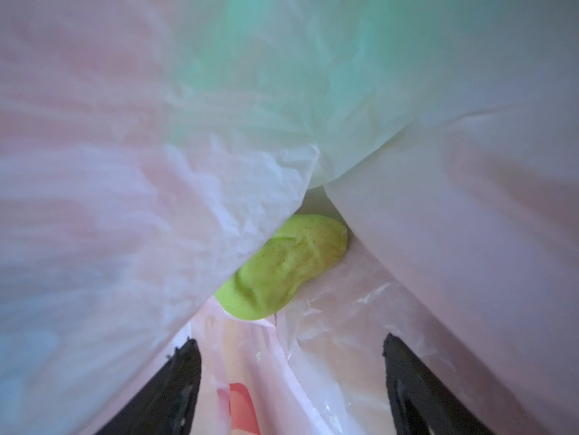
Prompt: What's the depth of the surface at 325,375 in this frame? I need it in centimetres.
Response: Approximately 14.7 centimetres.

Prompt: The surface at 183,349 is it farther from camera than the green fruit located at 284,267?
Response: No

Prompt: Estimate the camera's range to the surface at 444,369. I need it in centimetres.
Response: Approximately 9.9 centimetres.

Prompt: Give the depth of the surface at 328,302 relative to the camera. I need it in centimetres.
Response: 15.5 centimetres.

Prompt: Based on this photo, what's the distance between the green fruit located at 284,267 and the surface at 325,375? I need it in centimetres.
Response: Looks like 6.5 centimetres.

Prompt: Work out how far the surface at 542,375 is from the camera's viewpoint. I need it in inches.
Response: The depth is 3.0 inches.

